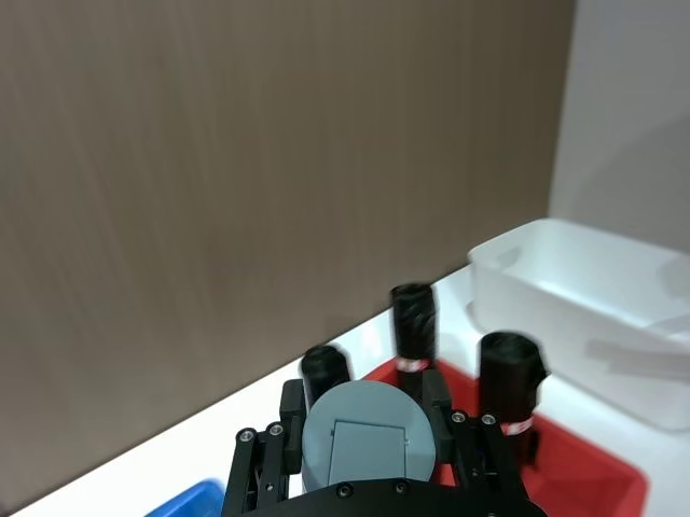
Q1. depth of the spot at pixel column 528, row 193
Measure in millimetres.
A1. 857 millimetres, roughly.

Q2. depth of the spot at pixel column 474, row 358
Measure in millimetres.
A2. 569 millimetres, roughly.

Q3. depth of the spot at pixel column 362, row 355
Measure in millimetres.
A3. 593 millimetres, roughly.

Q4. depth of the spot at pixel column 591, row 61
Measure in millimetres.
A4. 770 millimetres, roughly.

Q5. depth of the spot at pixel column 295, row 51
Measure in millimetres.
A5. 461 millimetres, roughly.

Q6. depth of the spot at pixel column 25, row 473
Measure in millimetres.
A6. 414 millimetres, roughly.

